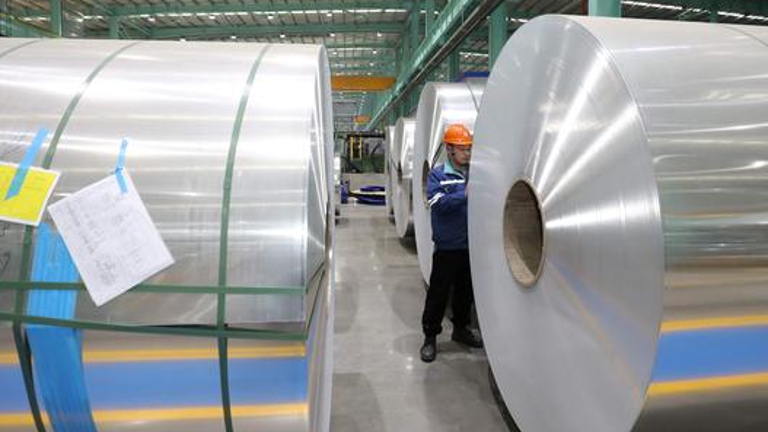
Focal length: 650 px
Query: Along its longest axis, how long is the worker near <449, 247> (m)?
Result: ~1.51 metres
Query: How far is the worker near <449, 247> away from the paper tag near <110, 238> (m)?
Result: ~2.46 metres
Query: How far off is the worker near <449, 247> from whoever took this picture (m)?
Result: ~4.18 metres
Query: Given the dark work trousers near <445, 283> and the paper tag near <110, 238>, return the one closer to the camera.
Result: the paper tag
Query: Can you tell how far the blue tape on coil near <60, 352> is from the camera (m)?
Result: ~1.97 metres
